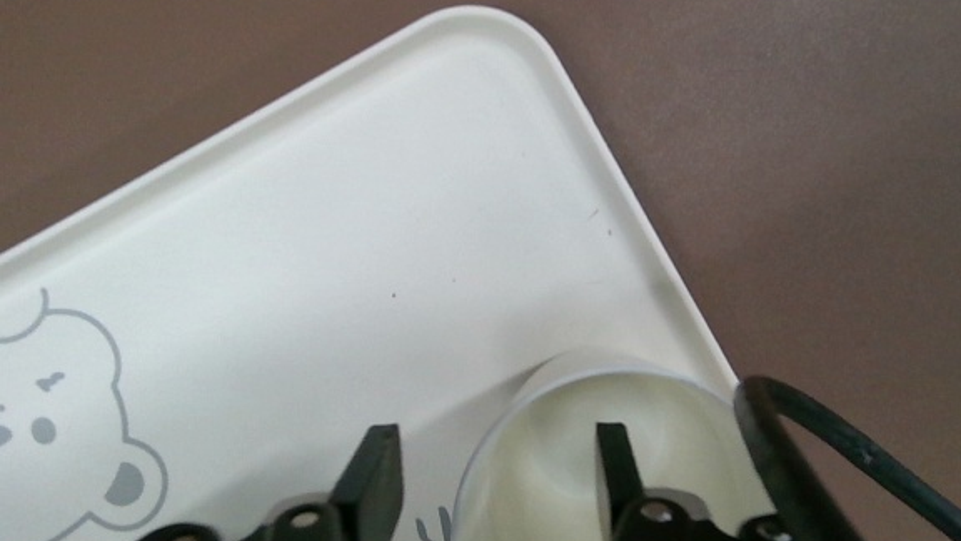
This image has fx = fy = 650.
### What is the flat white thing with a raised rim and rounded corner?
It is a white tray with a grey cartoon drawing on it.

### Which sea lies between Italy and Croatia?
The Adriatic Sea lies between Italy and Croatia.

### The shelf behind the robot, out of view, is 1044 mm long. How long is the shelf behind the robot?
The shelf behind the robot is 1044 mm long.

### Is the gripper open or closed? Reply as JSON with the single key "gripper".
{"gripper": "open"}

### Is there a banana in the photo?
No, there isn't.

### Suppose you drive the end effector forward by 4 inches. Would you still come up short of the cup near x=551, y=516?
No

